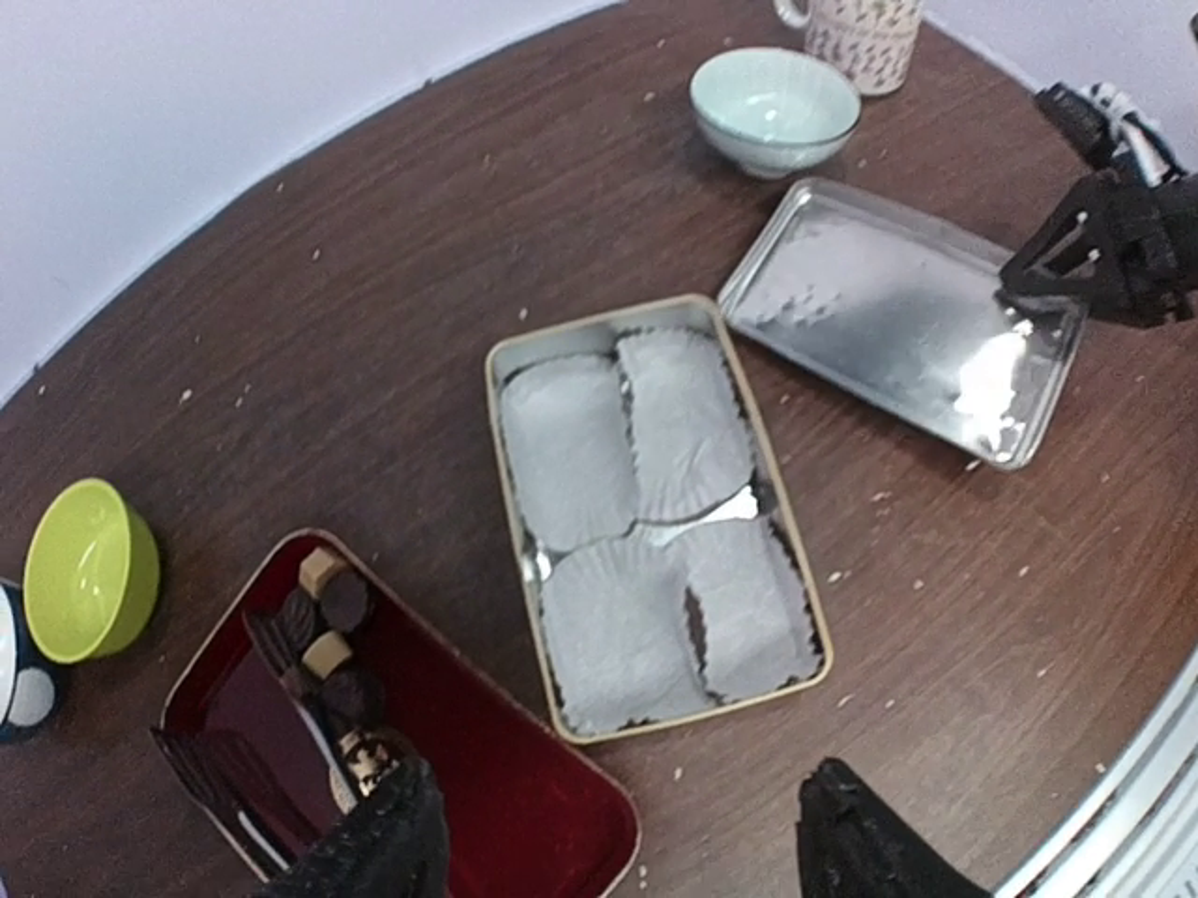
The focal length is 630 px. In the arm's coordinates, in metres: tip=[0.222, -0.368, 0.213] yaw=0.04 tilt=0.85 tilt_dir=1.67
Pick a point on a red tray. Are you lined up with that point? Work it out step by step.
Red tray: pixel (496, 807)
Where the gripper would land if it went straight down: (648, 756)
Offset right in the picture ≈ -0.071 m
Offset up in the picture ≈ -0.028 m
Picture right, in the arm's axes = (cos(yaw), sin(yaw)) = (cos(0.04), sin(0.04)) = (0.999, 0.040)
Picture up, in the arm's axes = (-sin(yaw), cos(yaw)) = (-0.040, 0.999)
Move = offset right × picture right + offset up × picture up = -0.071 × (0.999, 0.040) + (-0.028) × (-0.040, 0.999) = (-0.070, -0.031) m
Target = tip + move = (0.222, -0.368) + (-0.070, -0.031) = (0.152, -0.399) m
Distance to move = √((-0.070)² + (-0.031)²) = 0.077 m
Lined up (within 0.02 m)? 0.077 ≥ 0.02, so no
